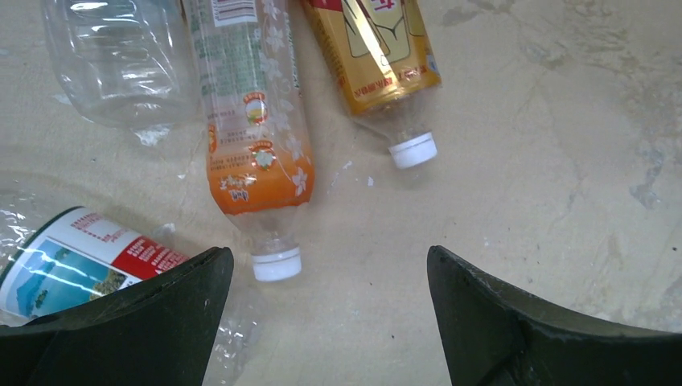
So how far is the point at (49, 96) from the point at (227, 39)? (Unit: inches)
5.2 inches
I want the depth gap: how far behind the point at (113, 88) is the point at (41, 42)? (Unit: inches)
1.7 inches
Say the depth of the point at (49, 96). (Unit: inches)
8.6 inches
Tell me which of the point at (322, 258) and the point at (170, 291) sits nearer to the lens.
The point at (170, 291)
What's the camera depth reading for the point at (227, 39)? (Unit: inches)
7.3 inches
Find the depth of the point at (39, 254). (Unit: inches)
6.6 inches
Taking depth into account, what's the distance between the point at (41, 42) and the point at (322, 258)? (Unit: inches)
9.1 inches
